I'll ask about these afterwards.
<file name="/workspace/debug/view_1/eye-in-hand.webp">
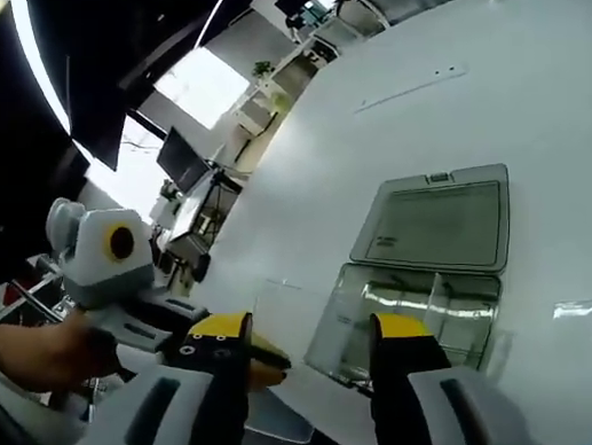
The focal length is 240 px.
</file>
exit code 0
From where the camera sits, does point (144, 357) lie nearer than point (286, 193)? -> yes
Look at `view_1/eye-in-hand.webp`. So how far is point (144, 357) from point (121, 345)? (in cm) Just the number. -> 1.6
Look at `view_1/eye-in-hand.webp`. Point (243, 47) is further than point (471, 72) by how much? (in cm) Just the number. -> 392.4
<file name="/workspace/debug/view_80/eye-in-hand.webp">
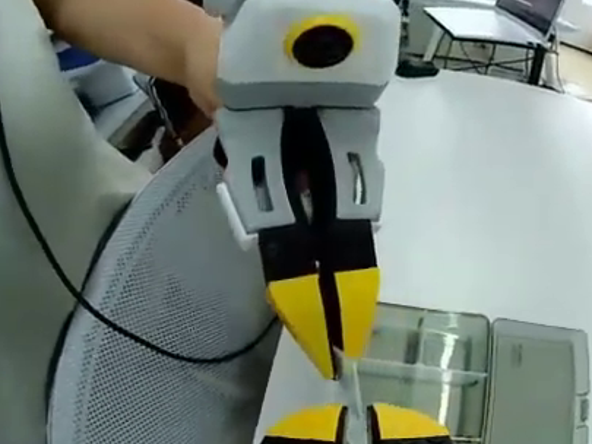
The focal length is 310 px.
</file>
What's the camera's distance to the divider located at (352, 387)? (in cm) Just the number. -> 11.1
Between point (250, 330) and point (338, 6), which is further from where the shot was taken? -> point (250, 330)
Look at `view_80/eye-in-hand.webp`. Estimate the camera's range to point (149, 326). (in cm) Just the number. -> 24.3
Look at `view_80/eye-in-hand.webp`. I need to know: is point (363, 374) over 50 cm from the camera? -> no
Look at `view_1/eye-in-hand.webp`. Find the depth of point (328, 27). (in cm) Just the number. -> 155.7
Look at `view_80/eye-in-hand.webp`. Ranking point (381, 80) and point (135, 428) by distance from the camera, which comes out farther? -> point (135, 428)
